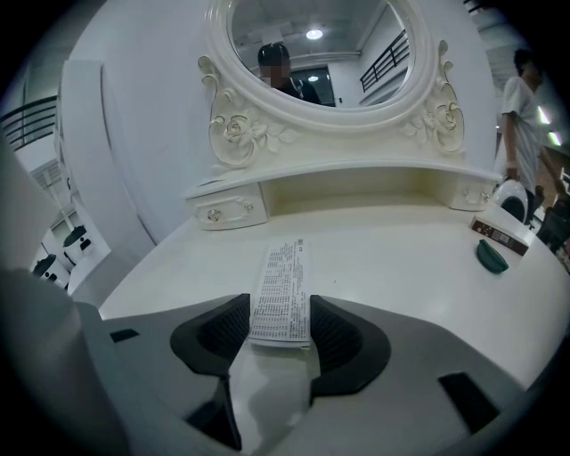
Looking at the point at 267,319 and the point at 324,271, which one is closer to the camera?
the point at 267,319

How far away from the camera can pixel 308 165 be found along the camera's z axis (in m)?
0.19

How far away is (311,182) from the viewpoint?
0.30 metres

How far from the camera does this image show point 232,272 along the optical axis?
0.523 feet

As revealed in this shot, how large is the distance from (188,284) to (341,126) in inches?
15.05

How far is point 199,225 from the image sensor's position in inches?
10.99

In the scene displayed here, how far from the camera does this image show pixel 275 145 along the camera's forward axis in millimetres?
277

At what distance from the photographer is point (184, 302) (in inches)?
5.06

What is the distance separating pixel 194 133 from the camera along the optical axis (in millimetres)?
301

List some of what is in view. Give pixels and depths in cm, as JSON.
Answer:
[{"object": "printed box", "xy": [283, 272], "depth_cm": 13.1}]

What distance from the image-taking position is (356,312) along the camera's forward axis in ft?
0.22

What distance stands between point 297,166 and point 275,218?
109 millimetres

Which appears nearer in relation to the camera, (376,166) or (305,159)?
(376,166)

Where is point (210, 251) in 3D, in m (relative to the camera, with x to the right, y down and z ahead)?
(-0.120, 0.037, 0.209)

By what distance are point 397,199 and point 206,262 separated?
15.26 inches

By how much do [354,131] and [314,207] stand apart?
18.4cm

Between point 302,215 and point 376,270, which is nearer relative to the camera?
point 376,270

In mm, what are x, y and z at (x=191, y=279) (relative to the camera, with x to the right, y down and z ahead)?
(-125, 69, 161)
